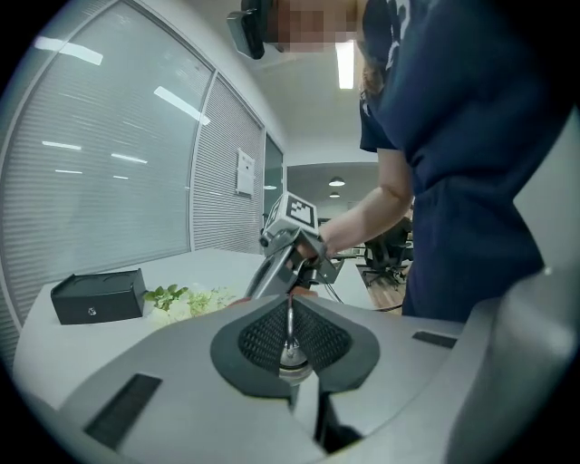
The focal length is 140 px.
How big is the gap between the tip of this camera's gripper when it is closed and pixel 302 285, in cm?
11.0

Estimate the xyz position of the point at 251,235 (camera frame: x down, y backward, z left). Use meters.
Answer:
(0.069, -1.588, 0.446)

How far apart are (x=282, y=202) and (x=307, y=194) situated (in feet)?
10.05

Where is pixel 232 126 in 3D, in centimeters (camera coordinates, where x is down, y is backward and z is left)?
(-105.7, -114.7, 57.9)

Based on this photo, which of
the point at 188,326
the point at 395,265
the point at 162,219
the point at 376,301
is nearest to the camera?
the point at 188,326

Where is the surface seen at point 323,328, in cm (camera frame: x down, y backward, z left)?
(5.9, -6.9, -2.0)

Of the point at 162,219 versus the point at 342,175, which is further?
the point at 342,175

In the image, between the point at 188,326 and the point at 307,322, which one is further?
the point at 307,322

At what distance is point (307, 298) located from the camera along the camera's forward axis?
3.85 inches

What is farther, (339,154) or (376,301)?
(339,154)

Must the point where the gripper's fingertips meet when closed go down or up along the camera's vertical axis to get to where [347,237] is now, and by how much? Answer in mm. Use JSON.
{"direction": "up", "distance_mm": 37}

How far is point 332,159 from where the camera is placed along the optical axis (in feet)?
8.13

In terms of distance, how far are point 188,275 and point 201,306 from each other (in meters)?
0.32

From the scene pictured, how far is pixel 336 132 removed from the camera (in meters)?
2.41

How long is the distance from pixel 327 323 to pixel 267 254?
0.18 metres

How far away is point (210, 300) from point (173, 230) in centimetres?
72.9

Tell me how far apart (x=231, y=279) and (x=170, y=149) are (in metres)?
0.89

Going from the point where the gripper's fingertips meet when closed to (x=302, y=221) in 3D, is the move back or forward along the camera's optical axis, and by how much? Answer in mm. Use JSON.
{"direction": "forward", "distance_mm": 88}

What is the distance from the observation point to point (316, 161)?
256.0 cm

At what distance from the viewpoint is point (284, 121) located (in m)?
2.50

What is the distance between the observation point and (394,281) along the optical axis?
163.6cm

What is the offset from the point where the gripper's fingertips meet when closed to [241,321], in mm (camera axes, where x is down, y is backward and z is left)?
(-5, 48, 33)

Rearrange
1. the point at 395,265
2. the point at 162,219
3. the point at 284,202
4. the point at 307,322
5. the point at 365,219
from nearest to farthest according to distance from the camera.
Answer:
the point at 307,322
the point at 284,202
the point at 365,219
the point at 162,219
the point at 395,265

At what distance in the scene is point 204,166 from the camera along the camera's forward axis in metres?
0.91

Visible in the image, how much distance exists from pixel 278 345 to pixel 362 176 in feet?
11.18

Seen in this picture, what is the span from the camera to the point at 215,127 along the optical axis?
942mm

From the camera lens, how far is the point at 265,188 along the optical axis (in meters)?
1.99
